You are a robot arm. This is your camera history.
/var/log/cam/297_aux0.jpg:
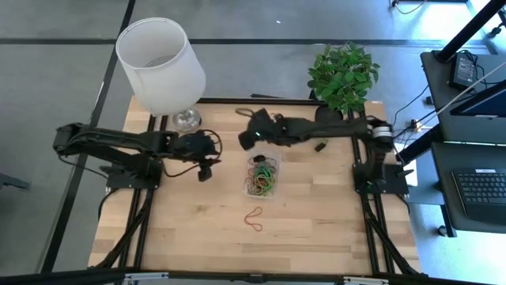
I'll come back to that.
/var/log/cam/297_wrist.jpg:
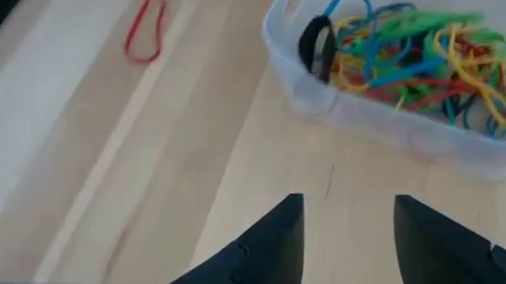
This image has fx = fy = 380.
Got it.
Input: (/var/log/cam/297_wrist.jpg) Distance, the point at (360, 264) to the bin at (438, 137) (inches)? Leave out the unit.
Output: 3.8
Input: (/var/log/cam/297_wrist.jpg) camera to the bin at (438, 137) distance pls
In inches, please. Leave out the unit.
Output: 9.1
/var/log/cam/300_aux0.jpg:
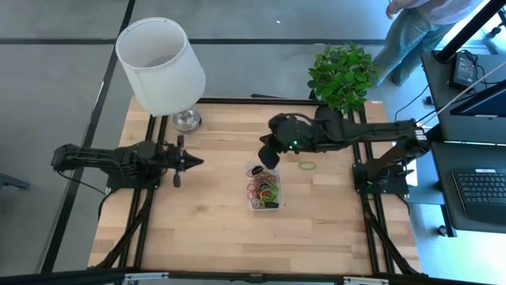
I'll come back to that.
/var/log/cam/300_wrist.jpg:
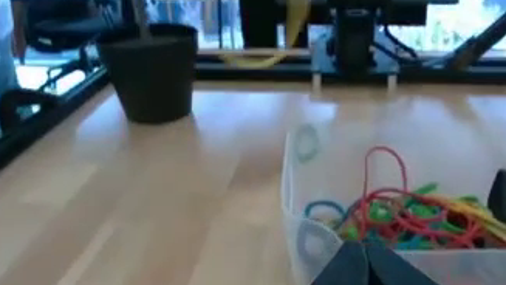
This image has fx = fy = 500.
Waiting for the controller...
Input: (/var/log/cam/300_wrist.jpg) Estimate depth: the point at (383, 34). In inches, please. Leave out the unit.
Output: 30.9
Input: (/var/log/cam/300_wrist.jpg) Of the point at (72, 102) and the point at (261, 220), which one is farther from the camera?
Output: point at (72, 102)
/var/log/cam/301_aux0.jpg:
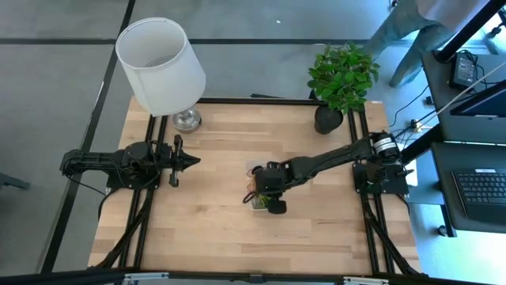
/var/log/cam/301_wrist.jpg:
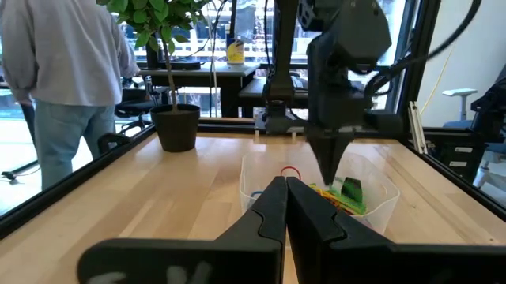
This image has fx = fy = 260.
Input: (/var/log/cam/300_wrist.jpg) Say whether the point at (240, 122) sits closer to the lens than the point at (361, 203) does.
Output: No.
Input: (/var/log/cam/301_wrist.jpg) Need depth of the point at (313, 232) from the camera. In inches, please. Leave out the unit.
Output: 2.7
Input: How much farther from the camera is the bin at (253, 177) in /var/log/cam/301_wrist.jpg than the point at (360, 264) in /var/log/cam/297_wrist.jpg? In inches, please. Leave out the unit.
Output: 10.3
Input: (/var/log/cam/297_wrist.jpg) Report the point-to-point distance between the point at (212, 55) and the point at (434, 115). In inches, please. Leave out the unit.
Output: 7.2
